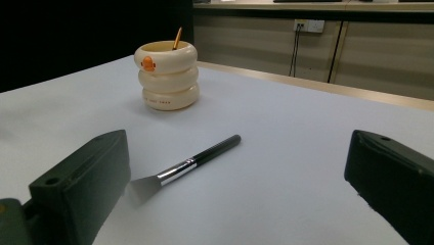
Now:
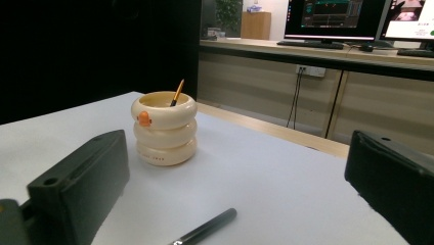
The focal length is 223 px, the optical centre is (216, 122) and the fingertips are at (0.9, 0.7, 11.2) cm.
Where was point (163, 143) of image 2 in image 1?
[167, 87]
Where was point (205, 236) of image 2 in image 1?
[212, 157]
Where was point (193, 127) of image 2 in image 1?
[195, 72]
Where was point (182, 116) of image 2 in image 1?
[184, 60]
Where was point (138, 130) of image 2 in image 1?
[143, 77]
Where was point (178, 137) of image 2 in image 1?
[181, 80]
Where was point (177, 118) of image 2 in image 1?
[179, 62]
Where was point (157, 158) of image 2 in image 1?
[163, 102]
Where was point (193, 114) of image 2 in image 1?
[194, 60]
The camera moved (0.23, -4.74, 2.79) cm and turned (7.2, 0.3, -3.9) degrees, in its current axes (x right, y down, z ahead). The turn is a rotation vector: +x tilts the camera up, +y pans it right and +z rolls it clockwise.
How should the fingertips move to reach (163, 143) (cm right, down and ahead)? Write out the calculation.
In image 1: (167, 87)
Lens distortion: small
Corrected for the turn = (167, 87) rotated by (-7.2, -0.3, 3.9) degrees = (168, 112)
Parallax in y = 112 - 143 = -31 px
Pixels from centre = 112 - 122 = -10 px
Depth = (focal length * move down - pixels from centre * move ahead) / parallax = (223 * (-4.74) - (-10) * 2.79) / (-31) = (-1057.02 - (-27.9)) / (-31) = -1029.12 / (-31) = 33.2 cm
Right of the camera = (x - centre x) * depth / focal length = (163 - 216) * 33.2 / 223 = -7.9 cm
Down from the camera = (y - centre y) * depth / focal length = (143 - 122) * 33.2 / 223 = 3.1 cm
Offset = (right, down, depth) - fingertips = (-7.9, 3.1, 33.2) - (0.9, 0.7, 11.2) = (-8.8, 2.4, 22.0) cm
Between the fingers? no
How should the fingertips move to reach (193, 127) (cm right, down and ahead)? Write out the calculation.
In image 1: (195, 72)
Lens distortion: small
Corrected for the turn = (195, 72) rotated by (-7.2, -0.3, 3.9) degrees = (197, 99)
Parallax in y = 99 - 127 = -28 px
Pixels from centre = 99 - 122 = -23 px
Depth = (focal length * move down - pixels from centre * move ahead) / parallax = (223 * (-4.74) - (-23) * 2.79) / (-28) = (-1057.02 - (-64.17)) / (-28) = -992.85 / (-28) = 35.5 cm
Right of the camera = (x - centre x) * depth / focal length = (193 - 216) * 35.5 / 223 = -3.7 cm
Down from the camera = (y - centre y) * depth / focal length = (127 - 122) * 35.5 / 223 = 0.8 cm
Offset = (right, down, depth) - fingertips = (-3.7, 0.8, 35.5) - (0.9, 0.7, 11.2) = (-4.6, 0.1, 24.3) cm
Between the fingers? no
